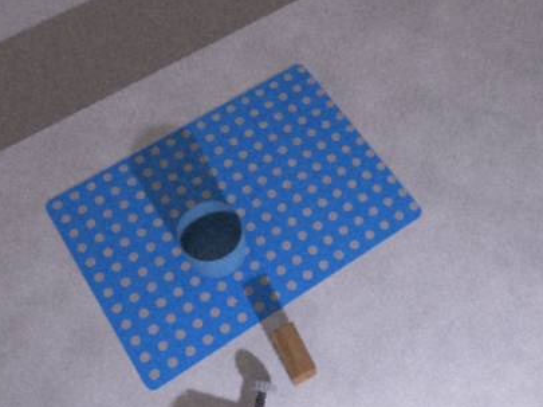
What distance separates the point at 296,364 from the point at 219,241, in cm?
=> ~17.8cm
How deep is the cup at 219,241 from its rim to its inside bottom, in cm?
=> ~4.9cm
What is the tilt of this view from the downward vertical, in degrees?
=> ~25 degrees
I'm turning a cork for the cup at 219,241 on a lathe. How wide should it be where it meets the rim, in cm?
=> ~6.9cm
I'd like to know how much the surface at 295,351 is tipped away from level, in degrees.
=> ~0 degrees
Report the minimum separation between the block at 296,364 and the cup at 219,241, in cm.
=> ~9.1cm
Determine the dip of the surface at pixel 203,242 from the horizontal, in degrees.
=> ~0 degrees
